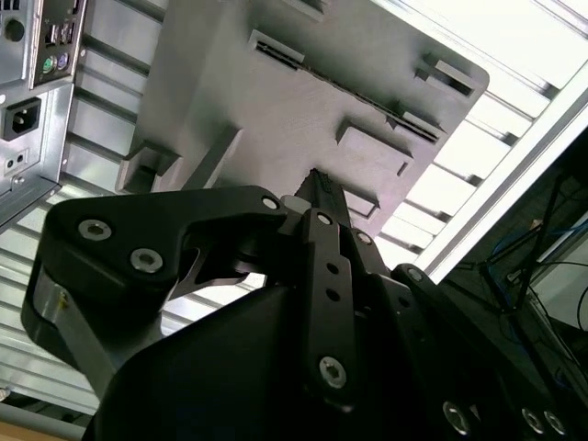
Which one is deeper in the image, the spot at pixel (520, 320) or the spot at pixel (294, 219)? spot at pixel (520, 320)
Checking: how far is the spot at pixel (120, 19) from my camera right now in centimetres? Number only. 24.8
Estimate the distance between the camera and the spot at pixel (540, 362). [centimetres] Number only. 90.6
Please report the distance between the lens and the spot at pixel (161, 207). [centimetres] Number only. 9.1
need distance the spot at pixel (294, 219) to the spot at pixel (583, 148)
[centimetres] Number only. 128.1
